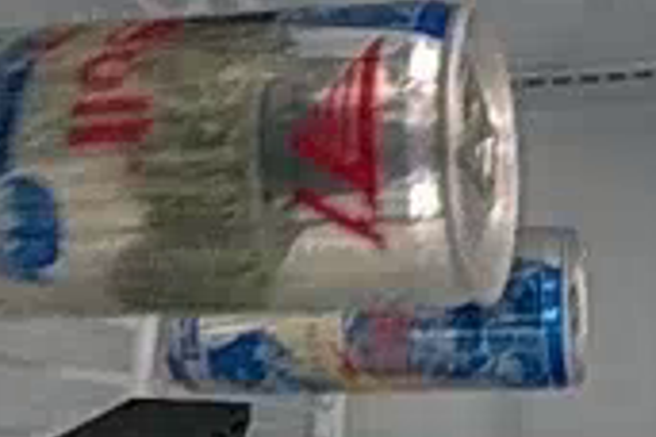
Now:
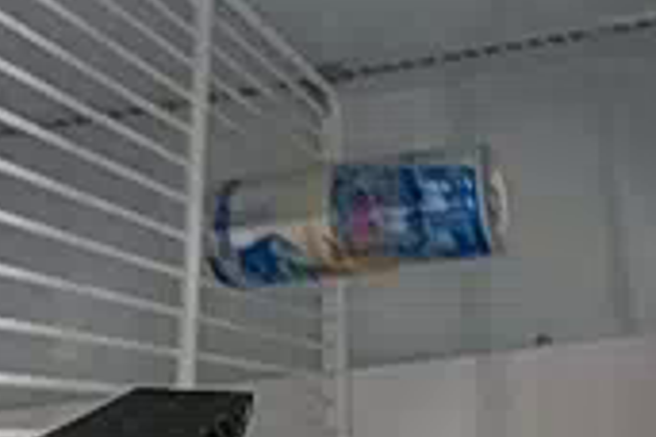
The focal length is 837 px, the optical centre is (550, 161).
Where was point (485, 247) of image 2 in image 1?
[561, 376]
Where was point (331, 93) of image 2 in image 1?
hidden
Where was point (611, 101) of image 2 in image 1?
out of view
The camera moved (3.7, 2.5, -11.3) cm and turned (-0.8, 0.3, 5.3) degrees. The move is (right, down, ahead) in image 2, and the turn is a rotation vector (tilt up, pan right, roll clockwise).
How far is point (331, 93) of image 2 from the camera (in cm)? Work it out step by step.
Match in image 1: hidden, so can't triangulate
Depth by eye ≈ 56.1 cm
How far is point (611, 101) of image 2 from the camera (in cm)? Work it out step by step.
Match in image 1: out of view, so can't triangulate
Depth by eye ≈ 56.0 cm
